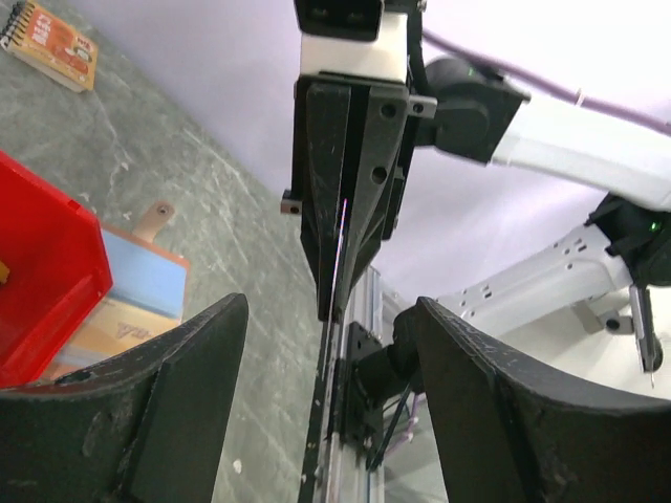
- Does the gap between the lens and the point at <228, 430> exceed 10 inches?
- yes
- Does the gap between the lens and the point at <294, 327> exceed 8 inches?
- yes
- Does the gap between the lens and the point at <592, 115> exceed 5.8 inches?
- yes
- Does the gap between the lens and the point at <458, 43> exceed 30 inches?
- no
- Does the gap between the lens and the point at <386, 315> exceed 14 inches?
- yes
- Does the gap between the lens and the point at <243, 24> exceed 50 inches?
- no
